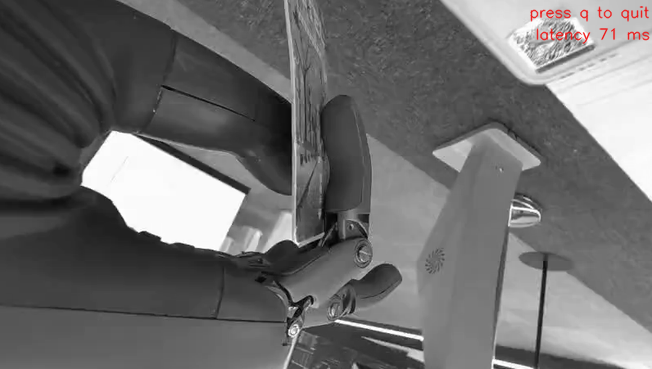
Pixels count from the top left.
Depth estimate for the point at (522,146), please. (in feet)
approx. 4.3 feet
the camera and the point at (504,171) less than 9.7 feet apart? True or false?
true
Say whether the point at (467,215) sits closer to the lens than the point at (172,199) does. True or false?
true
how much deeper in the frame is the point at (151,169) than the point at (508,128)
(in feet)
approx. 3.6 feet
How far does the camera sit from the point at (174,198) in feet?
approx. 8.0 feet
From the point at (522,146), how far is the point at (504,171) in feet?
approx. 0.4 feet
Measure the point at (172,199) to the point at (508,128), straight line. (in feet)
approx. 6.8 feet
